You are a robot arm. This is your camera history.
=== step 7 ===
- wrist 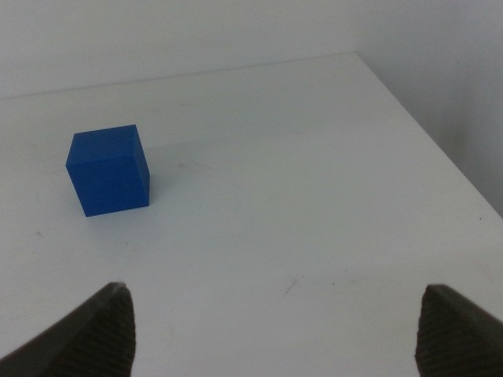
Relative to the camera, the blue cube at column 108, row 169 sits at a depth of 0.361 meters.
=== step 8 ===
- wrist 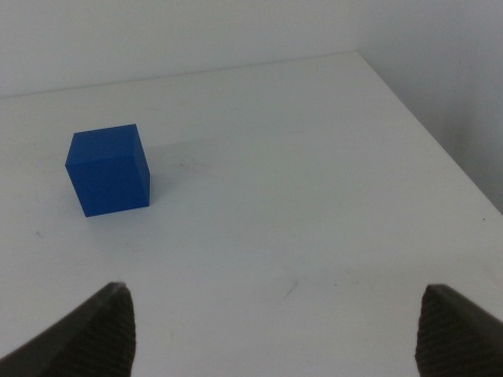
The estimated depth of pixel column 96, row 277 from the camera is 0.326 meters.
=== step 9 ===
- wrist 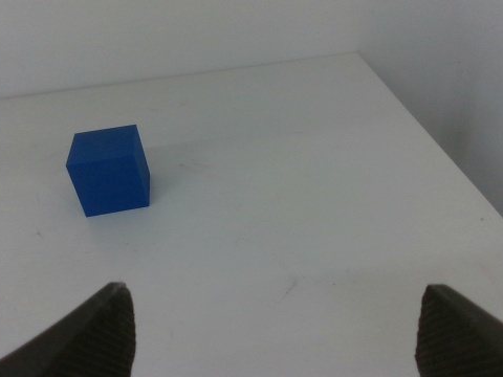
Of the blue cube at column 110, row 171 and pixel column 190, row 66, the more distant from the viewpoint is pixel column 190, row 66.
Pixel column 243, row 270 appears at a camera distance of 0.320 meters.
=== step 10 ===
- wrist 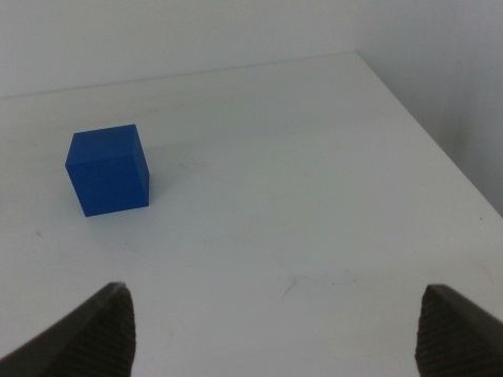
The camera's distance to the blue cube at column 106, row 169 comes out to 0.360 meters.
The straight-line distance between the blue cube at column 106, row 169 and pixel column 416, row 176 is 0.248 meters.
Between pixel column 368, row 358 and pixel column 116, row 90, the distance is 0.470 meters.
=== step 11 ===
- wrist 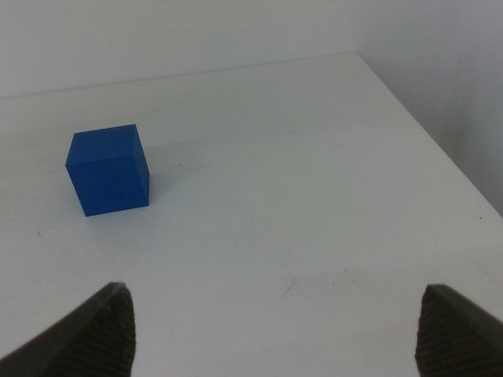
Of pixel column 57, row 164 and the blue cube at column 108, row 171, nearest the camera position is the blue cube at column 108, row 171.
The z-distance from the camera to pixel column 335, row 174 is 0.405 meters.
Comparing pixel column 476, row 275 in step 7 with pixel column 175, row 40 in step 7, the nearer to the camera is pixel column 476, row 275 in step 7.
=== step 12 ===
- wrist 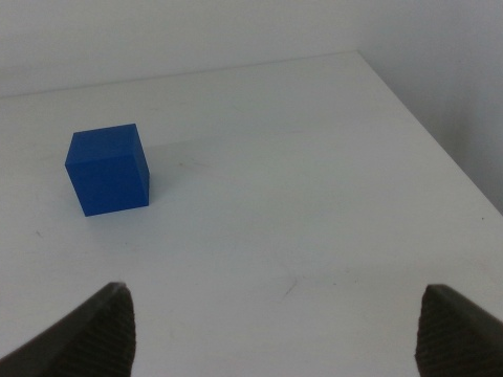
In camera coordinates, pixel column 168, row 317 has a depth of 0.292 meters.
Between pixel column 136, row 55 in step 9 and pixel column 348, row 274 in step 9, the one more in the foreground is pixel column 348, row 274 in step 9.
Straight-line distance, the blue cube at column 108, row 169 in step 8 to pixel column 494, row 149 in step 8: 0.464 meters.
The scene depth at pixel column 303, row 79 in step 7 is 0.574 meters.
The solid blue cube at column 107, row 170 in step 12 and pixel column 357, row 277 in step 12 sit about 0.199 meters from each other.
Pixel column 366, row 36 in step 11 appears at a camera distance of 0.621 meters.
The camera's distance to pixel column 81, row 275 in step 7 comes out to 0.330 meters.
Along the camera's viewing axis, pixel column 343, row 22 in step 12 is 0.607 meters out.
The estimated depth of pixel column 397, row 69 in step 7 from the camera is 0.654 meters.
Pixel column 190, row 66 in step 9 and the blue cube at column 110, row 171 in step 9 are 0.294 meters apart.
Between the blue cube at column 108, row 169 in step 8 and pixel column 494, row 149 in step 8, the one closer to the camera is the blue cube at column 108, row 169 in step 8.
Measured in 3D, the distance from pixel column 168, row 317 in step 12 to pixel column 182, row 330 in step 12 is 0.014 meters.
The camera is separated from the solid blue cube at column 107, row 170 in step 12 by 0.360 meters.
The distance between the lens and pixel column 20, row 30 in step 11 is 0.569 meters.
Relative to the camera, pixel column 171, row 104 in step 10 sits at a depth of 0.553 meters.
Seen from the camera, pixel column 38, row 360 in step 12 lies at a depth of 0.078 meters.
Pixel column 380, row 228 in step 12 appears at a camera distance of 0.342 meters.
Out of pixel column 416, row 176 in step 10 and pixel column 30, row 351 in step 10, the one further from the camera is pixel column 416, row 176 in step 10.
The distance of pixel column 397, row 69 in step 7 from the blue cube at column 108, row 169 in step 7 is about 0.451 meters.
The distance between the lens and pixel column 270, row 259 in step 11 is 0.327 meters.
